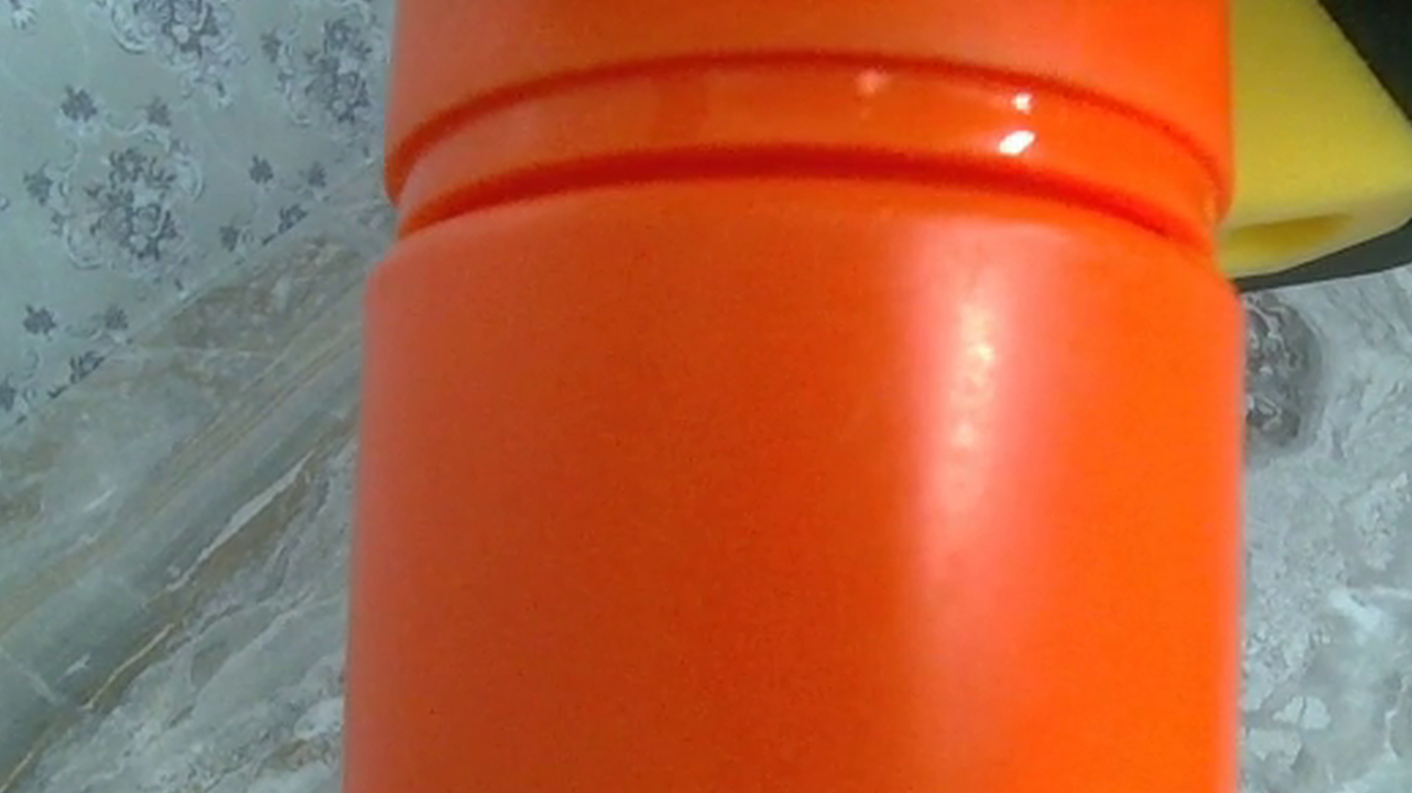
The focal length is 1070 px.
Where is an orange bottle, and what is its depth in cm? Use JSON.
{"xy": [791, 745], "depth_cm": 4.8}
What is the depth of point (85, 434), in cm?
40.9
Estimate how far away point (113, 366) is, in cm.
43.0
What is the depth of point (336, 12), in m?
0.484
